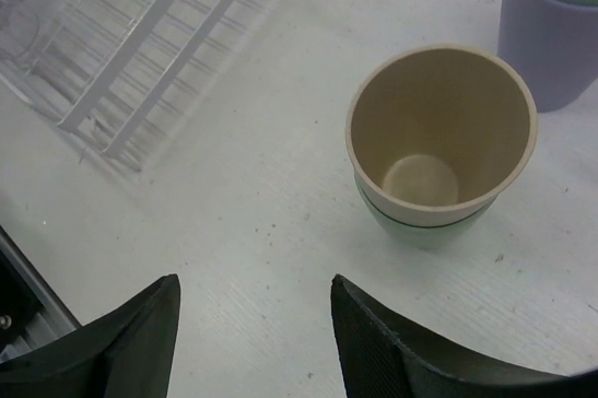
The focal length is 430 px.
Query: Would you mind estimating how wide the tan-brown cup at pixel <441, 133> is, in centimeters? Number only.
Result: 7.9
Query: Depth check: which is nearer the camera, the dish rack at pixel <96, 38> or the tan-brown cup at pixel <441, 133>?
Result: tan-brown cup
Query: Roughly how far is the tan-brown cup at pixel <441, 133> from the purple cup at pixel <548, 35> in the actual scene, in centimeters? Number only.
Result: 7.2
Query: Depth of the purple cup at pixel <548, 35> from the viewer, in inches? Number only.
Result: 9.0
